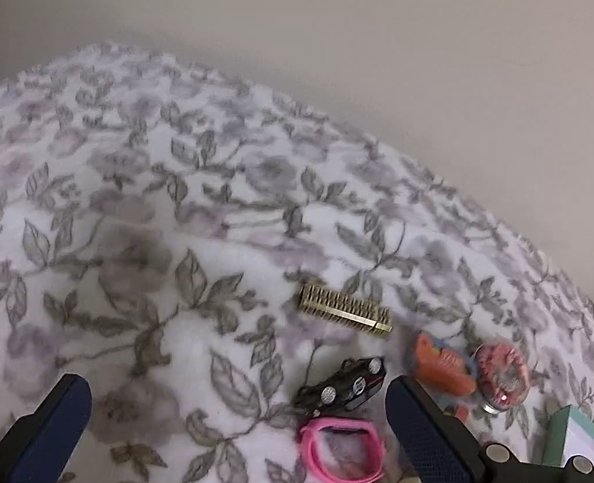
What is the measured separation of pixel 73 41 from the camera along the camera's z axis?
2.192 feet

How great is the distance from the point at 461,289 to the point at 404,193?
0.471 ft

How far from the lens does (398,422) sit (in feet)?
0.33

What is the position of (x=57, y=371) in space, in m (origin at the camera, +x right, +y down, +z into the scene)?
(-0.166, 0.090, 0.196)

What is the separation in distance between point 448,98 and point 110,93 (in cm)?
48.7

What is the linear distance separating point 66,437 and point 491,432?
1.095ft

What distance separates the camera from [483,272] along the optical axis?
390 millimetres

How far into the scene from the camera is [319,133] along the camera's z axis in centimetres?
48.5

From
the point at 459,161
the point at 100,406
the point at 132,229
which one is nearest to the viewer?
the point at 100,406

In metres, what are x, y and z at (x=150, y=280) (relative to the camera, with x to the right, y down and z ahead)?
(-0.117, 0.030, 0.267)

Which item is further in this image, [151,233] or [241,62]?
[241,62]

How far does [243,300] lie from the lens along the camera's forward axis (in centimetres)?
28.0

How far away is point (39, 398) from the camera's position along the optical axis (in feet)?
0.59

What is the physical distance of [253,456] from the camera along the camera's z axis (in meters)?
0.20

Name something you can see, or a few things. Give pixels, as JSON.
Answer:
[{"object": "pink ring", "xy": [344, 459]}]

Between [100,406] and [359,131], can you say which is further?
[359,131]

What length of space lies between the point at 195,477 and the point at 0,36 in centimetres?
141.3

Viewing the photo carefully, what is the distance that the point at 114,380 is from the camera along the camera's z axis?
0.681 ft
